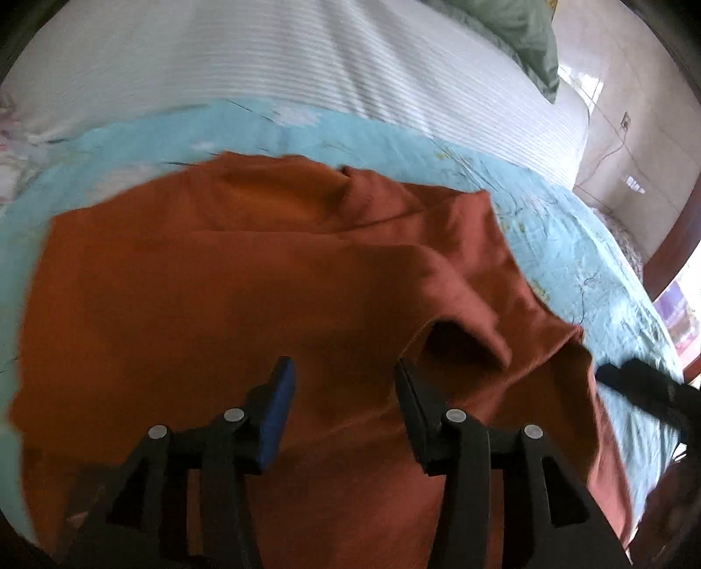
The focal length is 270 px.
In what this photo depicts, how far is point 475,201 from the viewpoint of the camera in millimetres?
248

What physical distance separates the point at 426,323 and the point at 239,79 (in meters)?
0.397

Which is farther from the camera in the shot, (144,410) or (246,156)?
(246,156)

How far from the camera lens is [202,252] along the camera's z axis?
162 mm

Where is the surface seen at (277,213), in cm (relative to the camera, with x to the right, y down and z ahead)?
(-5.6, -6.4, 20.8)

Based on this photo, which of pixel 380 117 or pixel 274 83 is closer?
pixel 274 83

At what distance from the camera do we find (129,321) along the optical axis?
13.3cm

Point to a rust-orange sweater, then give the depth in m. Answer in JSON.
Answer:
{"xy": [263, 284], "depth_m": 0.152}

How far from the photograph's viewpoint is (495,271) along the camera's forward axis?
215mm

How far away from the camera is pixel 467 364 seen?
14.7cm

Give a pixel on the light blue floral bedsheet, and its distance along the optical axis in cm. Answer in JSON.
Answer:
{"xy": [570, 245], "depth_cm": 29.6}

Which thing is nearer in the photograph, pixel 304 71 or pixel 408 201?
pixel 408 201

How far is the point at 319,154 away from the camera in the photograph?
267 millimetres

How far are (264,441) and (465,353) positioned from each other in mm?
123

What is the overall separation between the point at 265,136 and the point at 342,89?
0.553 feet

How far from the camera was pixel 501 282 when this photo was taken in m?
0.206

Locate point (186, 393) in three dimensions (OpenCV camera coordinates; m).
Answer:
(-0.083, 0.052, 0.117)

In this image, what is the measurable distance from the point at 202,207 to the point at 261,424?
0.186m

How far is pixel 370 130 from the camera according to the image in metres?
0.326
